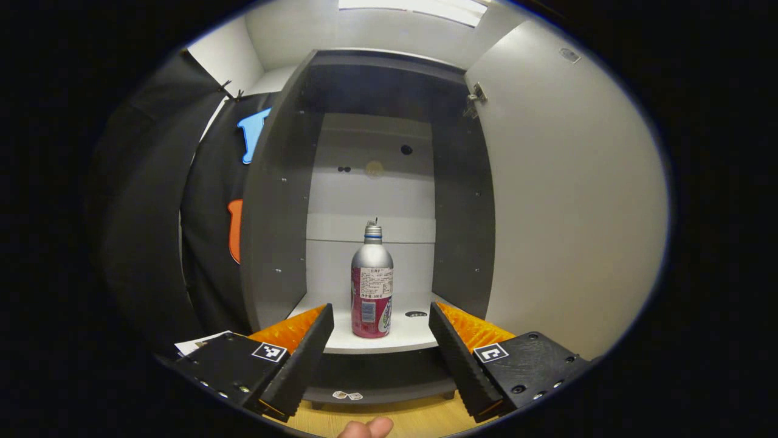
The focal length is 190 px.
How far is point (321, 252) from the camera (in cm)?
46.1
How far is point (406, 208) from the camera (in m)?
0.510
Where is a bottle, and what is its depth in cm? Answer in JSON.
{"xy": [371, 262], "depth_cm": 24.9}
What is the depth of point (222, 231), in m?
0.532
